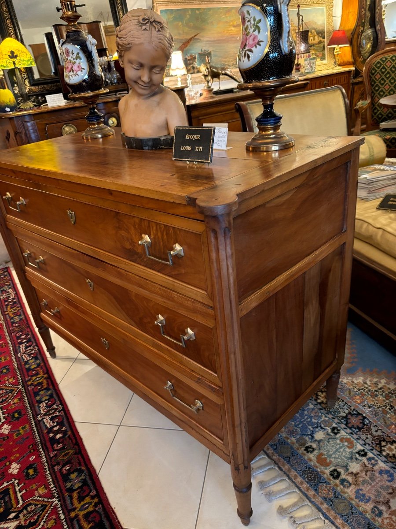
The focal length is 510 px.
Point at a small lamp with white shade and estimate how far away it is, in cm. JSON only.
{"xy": [177, 66], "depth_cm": 390.7}
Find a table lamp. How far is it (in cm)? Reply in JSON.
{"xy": [338, 43], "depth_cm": 477.9}
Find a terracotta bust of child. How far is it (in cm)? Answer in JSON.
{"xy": [147, 76], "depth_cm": 175.9}
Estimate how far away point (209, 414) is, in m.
1.727
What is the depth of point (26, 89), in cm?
347.6
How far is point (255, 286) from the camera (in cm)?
156.9
